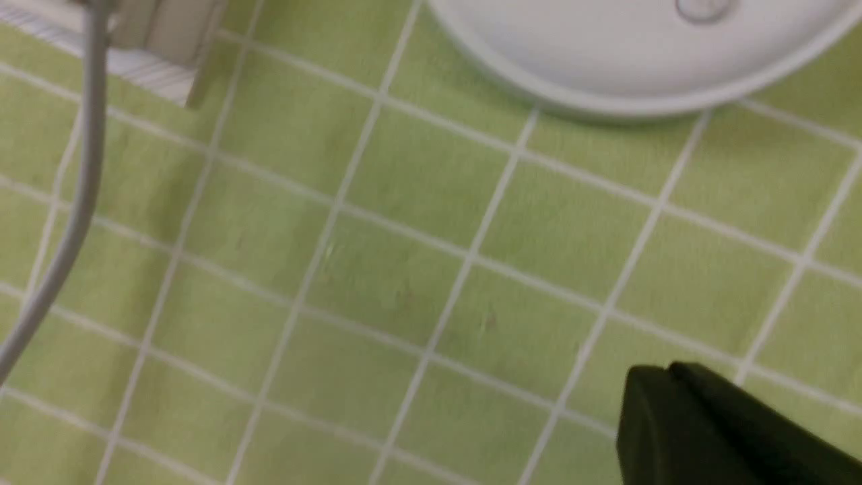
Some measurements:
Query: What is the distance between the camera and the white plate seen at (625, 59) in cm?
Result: 15.9
